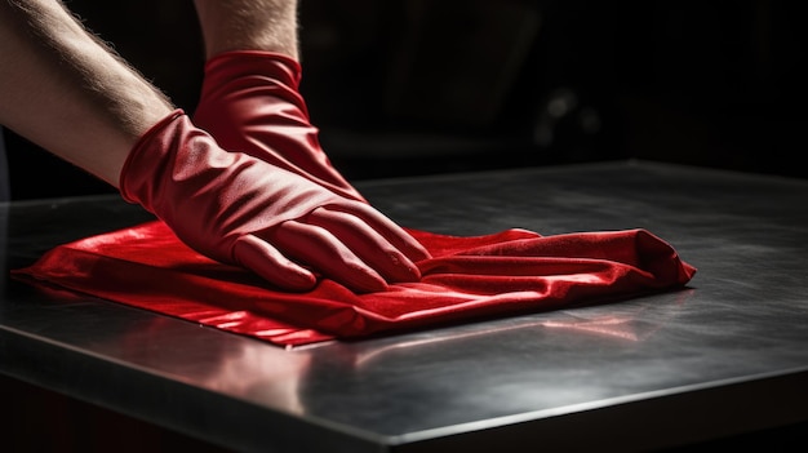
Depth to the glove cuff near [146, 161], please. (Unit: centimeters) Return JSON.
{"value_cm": 147.0}
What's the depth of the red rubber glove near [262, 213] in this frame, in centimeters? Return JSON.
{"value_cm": 144.5}
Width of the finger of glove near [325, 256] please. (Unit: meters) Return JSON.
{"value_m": 0.025}
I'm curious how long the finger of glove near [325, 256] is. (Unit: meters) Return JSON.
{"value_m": 0.085}
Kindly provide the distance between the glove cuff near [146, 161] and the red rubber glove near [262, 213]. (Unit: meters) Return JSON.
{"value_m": 0.094}
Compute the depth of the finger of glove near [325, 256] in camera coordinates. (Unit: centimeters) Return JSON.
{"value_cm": 140.1}
